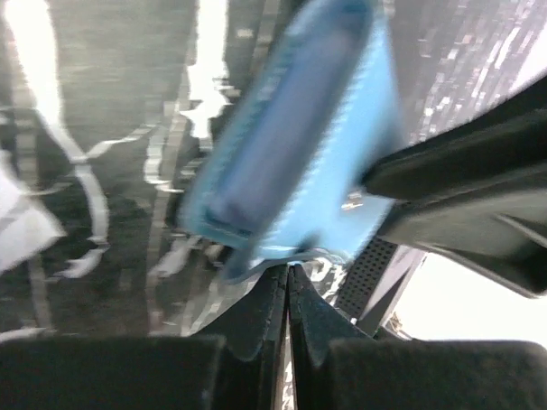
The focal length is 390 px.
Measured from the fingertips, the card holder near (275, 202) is 4.5cm away.
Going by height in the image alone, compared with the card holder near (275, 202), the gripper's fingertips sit lower.
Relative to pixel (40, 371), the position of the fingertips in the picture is higher.
